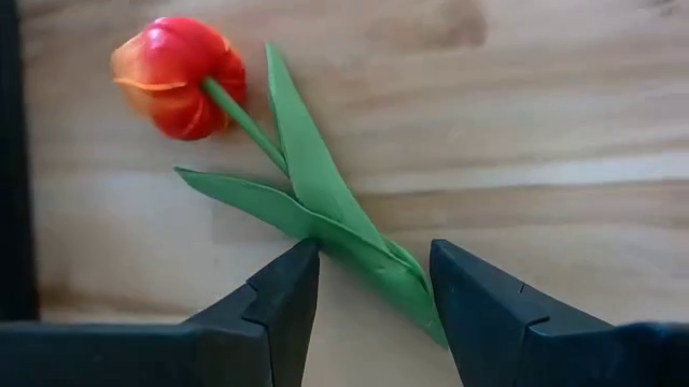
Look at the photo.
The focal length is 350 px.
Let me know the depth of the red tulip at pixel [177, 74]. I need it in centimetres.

9.6 centimetres.

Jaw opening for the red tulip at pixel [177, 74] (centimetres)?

3.3 centimetres.

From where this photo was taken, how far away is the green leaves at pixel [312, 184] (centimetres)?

10.8 centimetres.

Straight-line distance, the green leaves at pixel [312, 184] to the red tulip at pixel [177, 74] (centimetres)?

4.9 centimetres.

